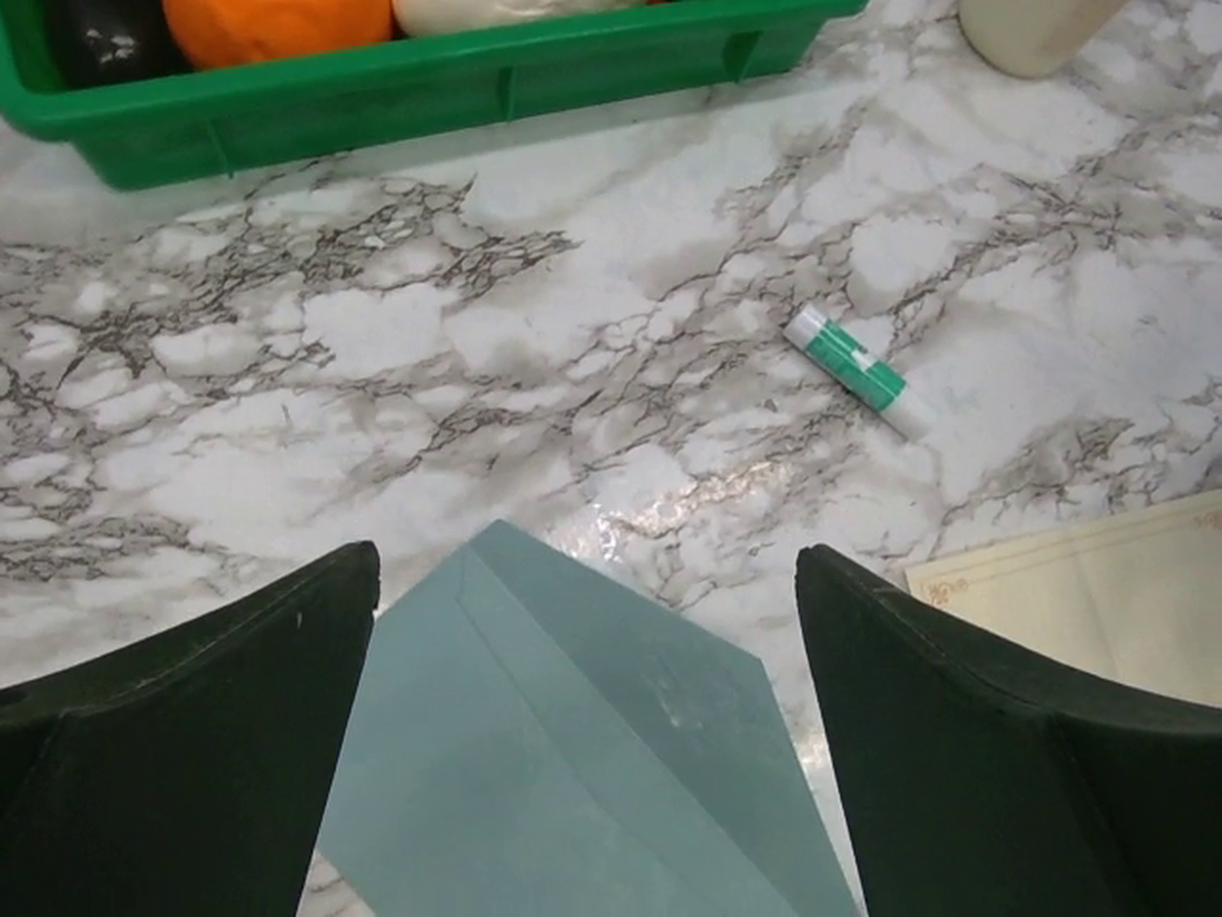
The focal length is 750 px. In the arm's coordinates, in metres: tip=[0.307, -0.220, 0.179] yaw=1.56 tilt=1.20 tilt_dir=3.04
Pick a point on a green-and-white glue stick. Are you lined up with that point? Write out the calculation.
Green-and-white glue stick: at (812, 333)
Going straight down, the gripper lands at: (512, 635)
Gap right in the image ≈ 0.132 m
Gap up in the image ≈ 0.137 m
Image right, in the arm's axes = (cos(yaw), sin(yaw)) = (cos(1.56), sin(1.56)) = (0.011, 1.000)
Image up, in the arm's axes = (-sin(yaw), cos(yaw)) = (-1.000, 0.011)
Move = gap right × image right + gap up × image up = 0.132 × (0.011, 1.000) + 0.137 × (-1.000, 0.011) = (-0.136, 0.134) m
Goal = tip + move = (0.307, -0.220) + (-0.136, 0.134) = (0.171, -0.086) m
Distance to move = √((-0.136)² + 0.134²) = 0.191 m
Lined up (within 0.02 m)? 0.191 ≥ 0.02, so no
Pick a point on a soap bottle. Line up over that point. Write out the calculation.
Soap bottle: at (1024, 37)
Going straight down, the gripper lands at: (512, 635)
Gap right in the image ≈ 0.270 m
Gap up in the image ≈ 0.330 m
Image right, in the arm's axes = (cos(yaw), sin(yaw)) = (cos(1.56), sin(1.56)) = (0.011, 1.000)
Image up, in the arm's axes = (-sin(yaw), cos(yaw)) = (-1.000, 0.011)
Move = gap right × image right + gap up × image up = 0.270 × (0.011, 1.000) + 0.330 × (-1.000, 0.011) = (-0.327, 0.274) m
Goal = tip + move = (0.307, -0.220) + (-0.327, 0.274) = (-0.020, 0.054) m
Distance to move = √((-0.327)² + 0.274²) = 0.427 m
Lined up to begin with (within 0.02 m)? 0.427 ≥ 0.02, so no
